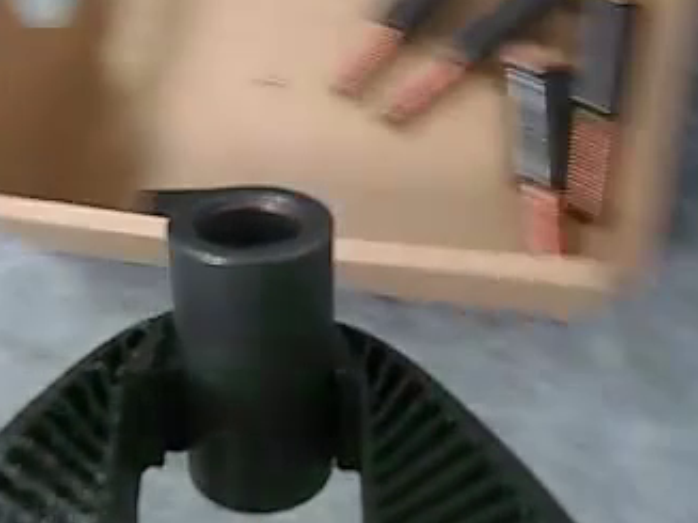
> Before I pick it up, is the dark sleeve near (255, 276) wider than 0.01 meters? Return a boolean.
True
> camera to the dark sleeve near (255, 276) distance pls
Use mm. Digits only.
112
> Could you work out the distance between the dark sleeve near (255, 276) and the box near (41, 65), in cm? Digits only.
24.0
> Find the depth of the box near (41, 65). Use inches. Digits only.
13.0
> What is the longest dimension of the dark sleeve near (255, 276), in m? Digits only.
0.043
